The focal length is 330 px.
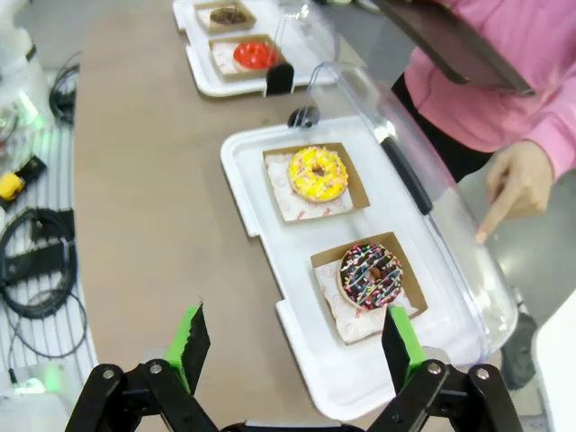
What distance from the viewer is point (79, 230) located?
424 mm

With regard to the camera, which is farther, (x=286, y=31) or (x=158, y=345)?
(x=286, y=31)

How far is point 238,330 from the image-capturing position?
41.0 cm

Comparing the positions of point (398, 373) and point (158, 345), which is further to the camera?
point (158, 345)

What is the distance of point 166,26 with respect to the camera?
0.683 meters

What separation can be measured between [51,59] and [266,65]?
226.2 centimetres

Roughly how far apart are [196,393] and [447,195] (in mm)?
388

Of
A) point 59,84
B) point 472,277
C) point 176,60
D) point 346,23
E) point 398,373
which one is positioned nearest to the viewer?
point 398,373

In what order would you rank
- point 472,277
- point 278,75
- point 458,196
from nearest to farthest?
point 472,277, point 458,196, point 278,75

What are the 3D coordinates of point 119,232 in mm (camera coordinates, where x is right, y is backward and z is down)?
(-250, -436, 14)

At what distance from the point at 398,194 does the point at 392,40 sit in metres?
2.650

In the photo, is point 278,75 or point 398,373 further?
point 278,75

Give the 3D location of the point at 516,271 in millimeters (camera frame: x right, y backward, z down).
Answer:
(1445, -1691, 304)

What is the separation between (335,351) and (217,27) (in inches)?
28.42

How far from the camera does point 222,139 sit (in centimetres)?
54.4

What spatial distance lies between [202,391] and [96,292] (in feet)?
0.652

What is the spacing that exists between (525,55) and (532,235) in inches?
78.09

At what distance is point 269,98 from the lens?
1.996ft

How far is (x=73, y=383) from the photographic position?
431 millimetres

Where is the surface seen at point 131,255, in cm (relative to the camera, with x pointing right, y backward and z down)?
(-22.3, -42.6, 4.5)

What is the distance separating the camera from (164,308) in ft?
1.324

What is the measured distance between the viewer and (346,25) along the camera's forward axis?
252.0 cm

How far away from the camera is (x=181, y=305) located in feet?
1.345
